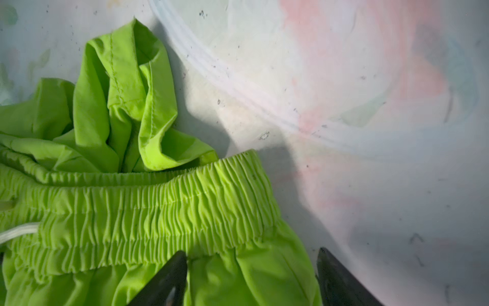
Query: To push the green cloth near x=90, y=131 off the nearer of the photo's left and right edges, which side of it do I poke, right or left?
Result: right
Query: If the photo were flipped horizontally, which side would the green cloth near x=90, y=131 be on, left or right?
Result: right
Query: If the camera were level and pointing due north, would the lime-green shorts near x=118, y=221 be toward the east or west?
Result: west
